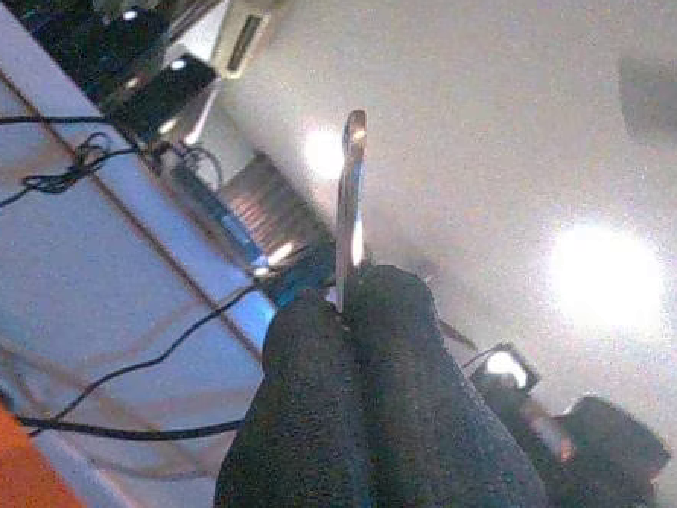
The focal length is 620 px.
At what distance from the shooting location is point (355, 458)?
6.3 centimetres

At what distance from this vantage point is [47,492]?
345mm

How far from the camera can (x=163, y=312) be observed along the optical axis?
0.51 metres

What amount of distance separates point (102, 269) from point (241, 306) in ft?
0.39

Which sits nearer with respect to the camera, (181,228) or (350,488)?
(350,488)

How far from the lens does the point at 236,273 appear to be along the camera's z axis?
516 millimetres

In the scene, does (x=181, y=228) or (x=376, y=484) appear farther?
(x=181, y=228)

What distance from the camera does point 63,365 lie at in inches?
18.83

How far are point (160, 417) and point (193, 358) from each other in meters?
0.06

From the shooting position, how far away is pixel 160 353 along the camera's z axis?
50.4 cm

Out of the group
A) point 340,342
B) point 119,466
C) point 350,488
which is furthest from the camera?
point 119,466

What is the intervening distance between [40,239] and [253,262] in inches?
6.93

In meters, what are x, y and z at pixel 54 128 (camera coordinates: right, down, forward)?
(-0.228, -0.100, 0.479)

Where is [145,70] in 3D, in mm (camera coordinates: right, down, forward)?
(-187, -177, 586)

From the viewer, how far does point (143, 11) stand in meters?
0.57

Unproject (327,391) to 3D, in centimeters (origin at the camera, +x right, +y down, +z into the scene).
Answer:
(-0.1, 1.6, 7.1)

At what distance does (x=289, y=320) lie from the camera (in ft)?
0.29

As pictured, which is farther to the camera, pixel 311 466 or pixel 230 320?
pixel 230 320

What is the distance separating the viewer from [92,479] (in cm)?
48.4

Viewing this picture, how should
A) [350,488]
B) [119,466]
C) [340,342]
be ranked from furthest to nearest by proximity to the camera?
1. [119,466]
2. [340,342]
3. [350,488]

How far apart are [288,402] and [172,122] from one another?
0.54 meters

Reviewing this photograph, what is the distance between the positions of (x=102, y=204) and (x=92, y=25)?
190 mm

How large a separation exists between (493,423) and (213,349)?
471 millimetres
